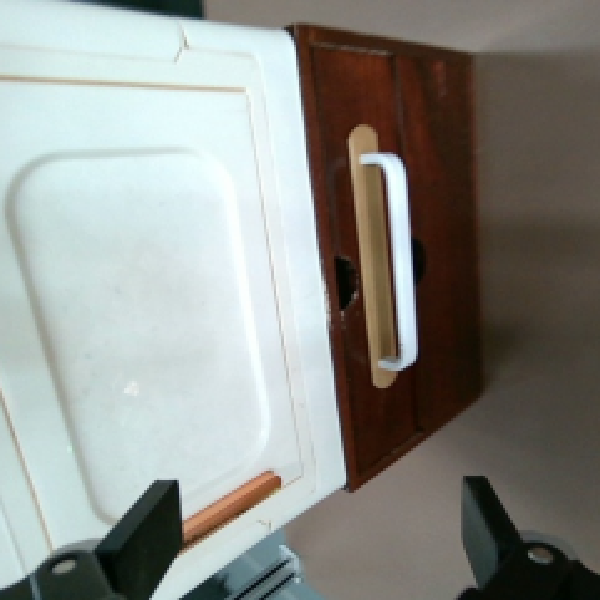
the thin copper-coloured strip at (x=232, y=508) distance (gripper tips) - 0.190 m
